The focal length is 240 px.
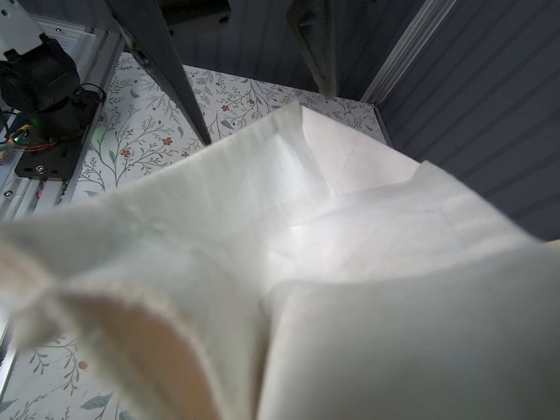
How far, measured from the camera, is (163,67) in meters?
0.110

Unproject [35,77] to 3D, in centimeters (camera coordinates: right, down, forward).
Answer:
(-32.2, -16.3, 30.5)

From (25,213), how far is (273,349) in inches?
18.41

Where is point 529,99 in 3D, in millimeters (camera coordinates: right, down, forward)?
(443, -182, 417)

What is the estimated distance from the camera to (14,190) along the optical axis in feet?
1.165

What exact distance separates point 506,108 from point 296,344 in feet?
1.993

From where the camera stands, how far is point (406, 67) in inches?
26.83

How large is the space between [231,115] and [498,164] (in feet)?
1.855

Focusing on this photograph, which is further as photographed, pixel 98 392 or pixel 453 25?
pixel 453 25

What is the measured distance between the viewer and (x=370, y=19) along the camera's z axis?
60.6cm

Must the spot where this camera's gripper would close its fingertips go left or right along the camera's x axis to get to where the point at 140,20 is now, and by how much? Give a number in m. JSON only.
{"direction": "left", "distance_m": 0.062}

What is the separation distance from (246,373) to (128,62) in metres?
0.677

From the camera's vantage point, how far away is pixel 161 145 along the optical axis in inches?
18.35

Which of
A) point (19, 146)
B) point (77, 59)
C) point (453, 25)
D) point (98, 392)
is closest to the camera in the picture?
point (98, 392)

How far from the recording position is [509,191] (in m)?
0.443

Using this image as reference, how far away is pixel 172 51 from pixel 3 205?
1.413 feet

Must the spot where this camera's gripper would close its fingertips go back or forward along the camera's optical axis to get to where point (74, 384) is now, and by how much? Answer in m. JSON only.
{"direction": "forward", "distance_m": 0.190}

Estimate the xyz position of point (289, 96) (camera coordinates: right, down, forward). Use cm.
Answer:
(2.5, -29.4, 64.8)

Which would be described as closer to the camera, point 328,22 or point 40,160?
point 328,22

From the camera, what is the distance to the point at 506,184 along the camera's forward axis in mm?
449

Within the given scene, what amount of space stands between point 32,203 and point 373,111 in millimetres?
817

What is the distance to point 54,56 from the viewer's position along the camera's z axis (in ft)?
1.050

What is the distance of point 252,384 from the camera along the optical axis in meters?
0.080

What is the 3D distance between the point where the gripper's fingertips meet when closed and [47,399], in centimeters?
35.9

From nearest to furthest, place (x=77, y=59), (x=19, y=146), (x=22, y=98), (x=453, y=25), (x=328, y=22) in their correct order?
(x=328, y=22) < (x=22, y=98) < (x=19, y=146) < (x=77, y=59) < (x=453, y=25)

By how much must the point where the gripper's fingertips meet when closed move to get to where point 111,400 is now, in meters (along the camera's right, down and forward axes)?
(-0.205, 0.168, 0.193)

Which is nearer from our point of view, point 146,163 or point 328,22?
point 328,22
